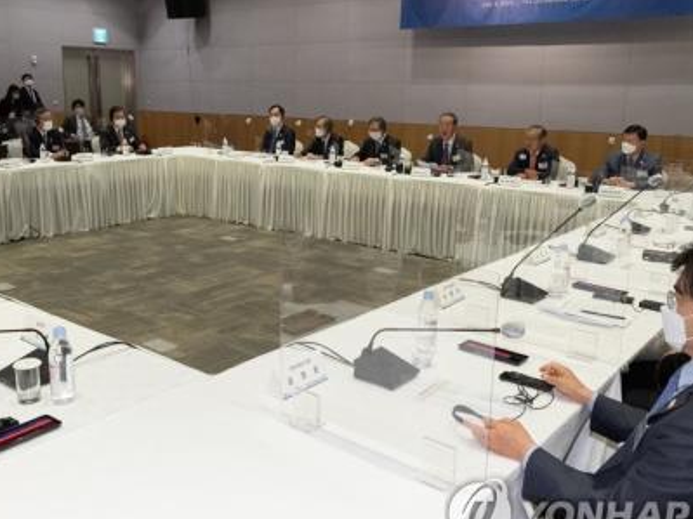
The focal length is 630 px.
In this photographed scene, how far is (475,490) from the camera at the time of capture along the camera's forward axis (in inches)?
54.3

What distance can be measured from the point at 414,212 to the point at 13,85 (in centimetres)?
718

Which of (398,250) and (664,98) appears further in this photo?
(664,98)

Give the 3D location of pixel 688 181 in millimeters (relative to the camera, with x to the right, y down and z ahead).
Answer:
(2715, -629, 5184)

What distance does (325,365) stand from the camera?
1.95 meters

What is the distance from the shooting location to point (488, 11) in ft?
23.8

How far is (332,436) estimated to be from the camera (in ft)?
5.11

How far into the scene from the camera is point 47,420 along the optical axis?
157 cm

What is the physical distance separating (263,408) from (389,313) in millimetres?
823

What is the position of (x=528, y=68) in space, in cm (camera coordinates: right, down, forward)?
(214, -226, 749)

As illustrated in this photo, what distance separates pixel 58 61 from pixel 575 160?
27.3 feet

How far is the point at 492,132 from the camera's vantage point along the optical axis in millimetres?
7887

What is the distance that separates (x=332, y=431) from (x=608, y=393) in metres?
0.93

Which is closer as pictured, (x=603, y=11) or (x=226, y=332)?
(x=226, y=332)

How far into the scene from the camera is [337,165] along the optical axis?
20.1ft

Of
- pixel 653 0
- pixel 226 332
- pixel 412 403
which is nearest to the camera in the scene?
pixel 412 403

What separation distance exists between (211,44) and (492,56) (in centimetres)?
502

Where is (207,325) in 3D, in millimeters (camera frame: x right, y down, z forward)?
(-893, 421, 4019)

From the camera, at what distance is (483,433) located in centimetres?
156

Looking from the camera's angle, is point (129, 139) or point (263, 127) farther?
point (263, 127)

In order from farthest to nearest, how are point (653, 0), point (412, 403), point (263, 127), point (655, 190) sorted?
1. point (263, 127)
2. point (653, 0)
3. point (655, 190)
4. point (412, 403)

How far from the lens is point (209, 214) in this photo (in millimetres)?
6983

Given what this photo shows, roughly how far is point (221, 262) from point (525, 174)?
277cm
